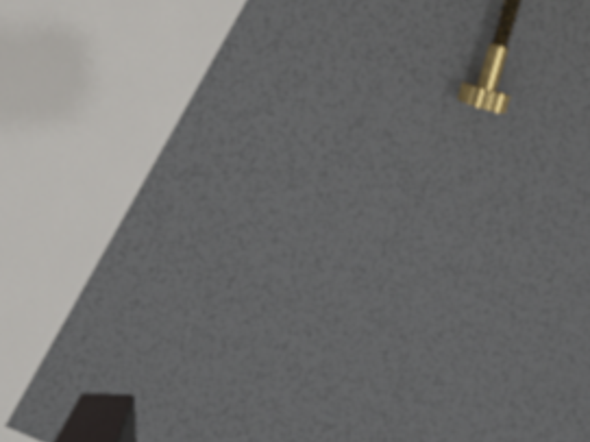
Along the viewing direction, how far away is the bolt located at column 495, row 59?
39.2 cm.
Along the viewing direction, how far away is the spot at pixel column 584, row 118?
41.8 cm.
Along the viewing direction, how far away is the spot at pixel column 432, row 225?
42.0 cm.
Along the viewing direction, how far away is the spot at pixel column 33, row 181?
39.4 cm.
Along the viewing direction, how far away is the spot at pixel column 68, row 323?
41.0 cm.
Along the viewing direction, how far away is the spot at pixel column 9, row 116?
38.7 cm.
